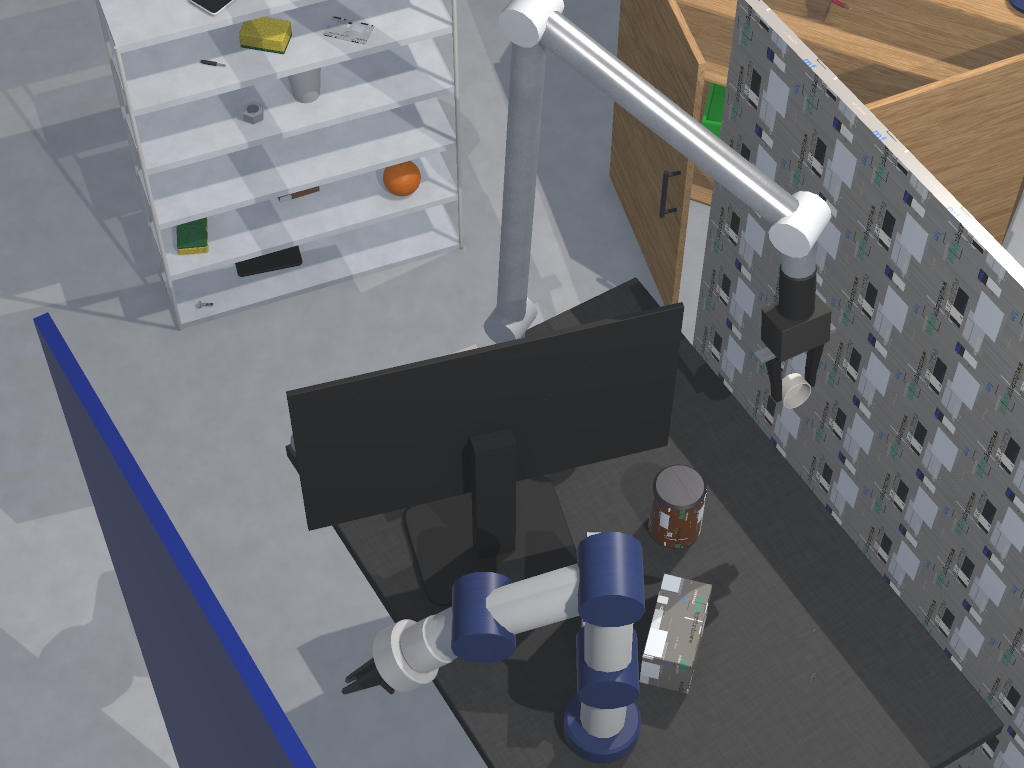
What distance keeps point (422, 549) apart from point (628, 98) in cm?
75.3

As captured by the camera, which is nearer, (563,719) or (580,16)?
(563,719)

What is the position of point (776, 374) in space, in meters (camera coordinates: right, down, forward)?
(0.343, -0.012, 2.512)

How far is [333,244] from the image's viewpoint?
13.839ft

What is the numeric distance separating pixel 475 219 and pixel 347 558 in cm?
89.8

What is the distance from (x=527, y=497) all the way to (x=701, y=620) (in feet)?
1.102

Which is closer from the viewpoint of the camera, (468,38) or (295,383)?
(295,383)

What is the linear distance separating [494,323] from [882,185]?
0.590m

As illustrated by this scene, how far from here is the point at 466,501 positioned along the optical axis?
108.66 inches

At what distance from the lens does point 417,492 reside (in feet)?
8.435

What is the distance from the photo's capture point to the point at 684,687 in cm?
258.3

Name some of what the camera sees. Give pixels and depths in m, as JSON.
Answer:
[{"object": "can", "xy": [677, 506], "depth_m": 2.639}, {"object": "monitor", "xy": [486, 441], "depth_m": 2.495}]

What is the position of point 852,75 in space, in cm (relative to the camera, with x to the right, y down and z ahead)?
(70.4, -63.8, 401.0)

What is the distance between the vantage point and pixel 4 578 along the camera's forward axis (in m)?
3.750

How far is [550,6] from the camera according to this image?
7.474ft

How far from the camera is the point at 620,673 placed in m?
2.370

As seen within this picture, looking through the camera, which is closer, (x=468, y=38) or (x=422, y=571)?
(x=422, y=571)

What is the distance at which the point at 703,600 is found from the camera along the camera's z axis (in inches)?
101.92
